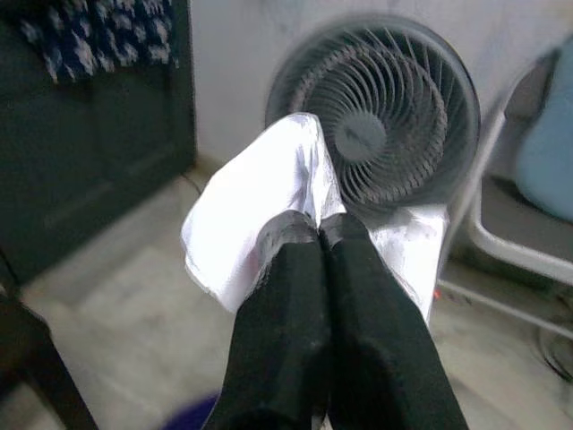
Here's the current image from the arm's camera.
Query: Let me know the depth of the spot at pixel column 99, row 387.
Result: about 81.8cm
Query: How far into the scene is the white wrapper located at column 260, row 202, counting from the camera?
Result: about 11.1cm
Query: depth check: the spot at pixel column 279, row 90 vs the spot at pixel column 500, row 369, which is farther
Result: the spot at pixel column 500, row 369
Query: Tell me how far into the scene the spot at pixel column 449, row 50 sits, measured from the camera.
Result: about 39.2cm
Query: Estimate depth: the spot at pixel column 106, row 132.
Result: about 105.0cm
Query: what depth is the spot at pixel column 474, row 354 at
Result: about 94.3cm
